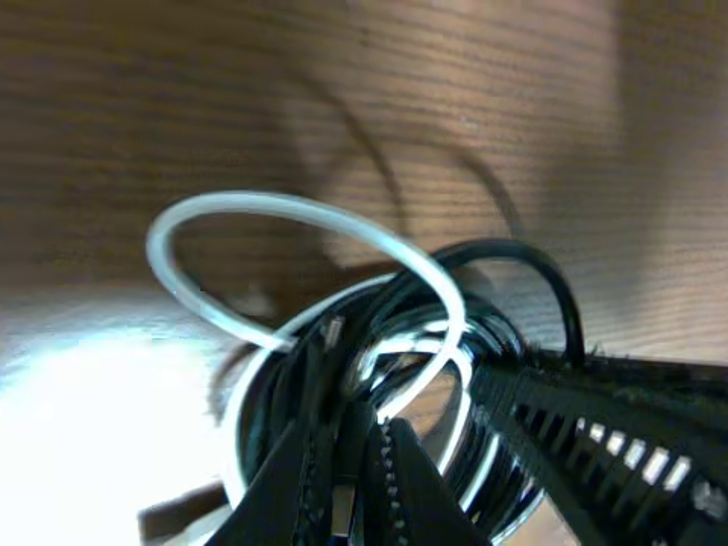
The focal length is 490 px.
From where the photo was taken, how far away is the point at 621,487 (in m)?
0.12

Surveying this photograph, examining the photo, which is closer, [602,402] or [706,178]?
[602,402]

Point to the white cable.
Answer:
(299, 213)

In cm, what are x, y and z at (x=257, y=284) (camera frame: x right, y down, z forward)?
(-2.5, 0.3, 11.5)

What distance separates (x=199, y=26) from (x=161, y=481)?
103mm

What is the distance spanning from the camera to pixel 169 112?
9.5 centimetres

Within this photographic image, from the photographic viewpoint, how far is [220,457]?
12.5cm

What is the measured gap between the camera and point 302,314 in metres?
0.12

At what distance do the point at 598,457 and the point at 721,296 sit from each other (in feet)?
0.54

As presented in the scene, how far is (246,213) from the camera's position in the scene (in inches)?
4.28

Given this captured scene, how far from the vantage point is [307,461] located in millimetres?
76

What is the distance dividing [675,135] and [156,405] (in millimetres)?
194

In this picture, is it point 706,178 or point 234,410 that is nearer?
point 234,410

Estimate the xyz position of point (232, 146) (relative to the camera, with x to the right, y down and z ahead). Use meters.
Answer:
(-0.028, -0.027, 0.103)

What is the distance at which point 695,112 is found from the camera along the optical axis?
184mm

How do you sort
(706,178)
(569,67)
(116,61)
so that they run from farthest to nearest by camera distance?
(706,178), (569,67), (116,61)

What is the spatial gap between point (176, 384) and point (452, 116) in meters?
0.10

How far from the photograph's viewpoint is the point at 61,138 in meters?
0.09
